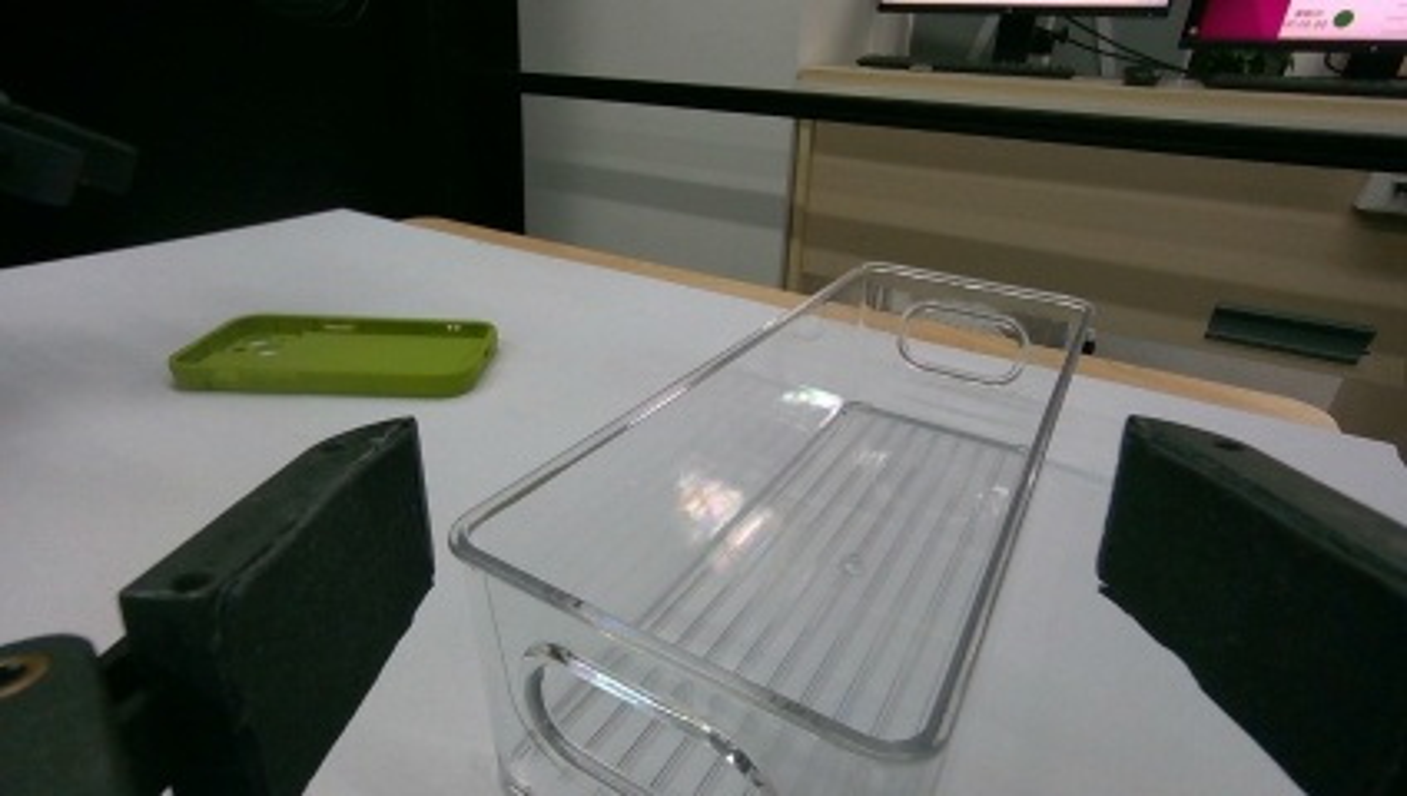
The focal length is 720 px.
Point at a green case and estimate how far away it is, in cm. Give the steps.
Pixel: (403, 356)
Opposite edges: (181, 351), (489, 360)
Span in pixels = √((489 − 181)² + (360 − 351)²) = 308 px
Actual span ≈ 16.0 cm
Distance = focal length × actual span / span in pixels = 720 × 16.0 / 308 = 37.4 cm
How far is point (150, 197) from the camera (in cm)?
118.4
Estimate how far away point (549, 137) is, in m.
1.82
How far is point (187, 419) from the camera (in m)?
0.33
